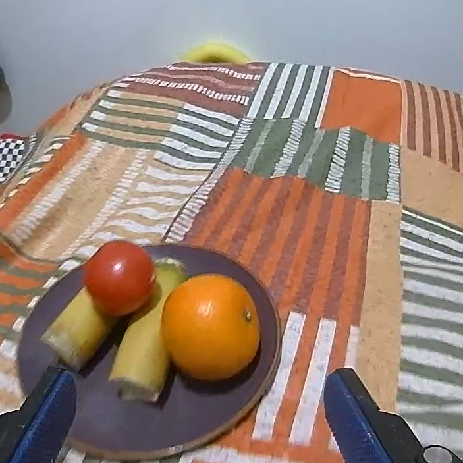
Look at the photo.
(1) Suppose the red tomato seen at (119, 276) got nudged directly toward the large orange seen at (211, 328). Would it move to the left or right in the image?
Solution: right
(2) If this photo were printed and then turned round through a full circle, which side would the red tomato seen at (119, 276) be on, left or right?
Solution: left
